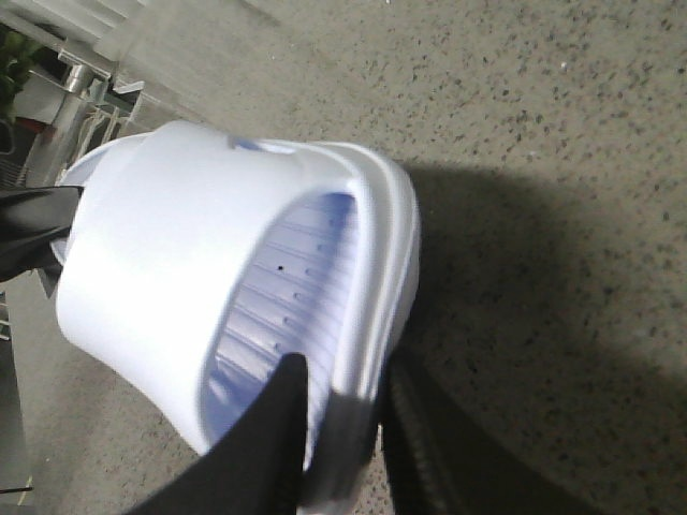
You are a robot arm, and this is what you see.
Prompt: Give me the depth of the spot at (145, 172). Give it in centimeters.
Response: 16.8 centimeters from the camera.

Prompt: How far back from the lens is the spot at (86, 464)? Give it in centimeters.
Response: 41.5 centimeters.

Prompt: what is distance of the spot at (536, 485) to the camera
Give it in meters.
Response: 0.066 meters or so.

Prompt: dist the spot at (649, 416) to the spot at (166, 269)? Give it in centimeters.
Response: Best guess: 13.4 centimeters.

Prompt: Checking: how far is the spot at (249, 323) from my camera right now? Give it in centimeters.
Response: Close to 15.9 centimeters.

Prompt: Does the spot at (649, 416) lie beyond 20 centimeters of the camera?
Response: Nope.

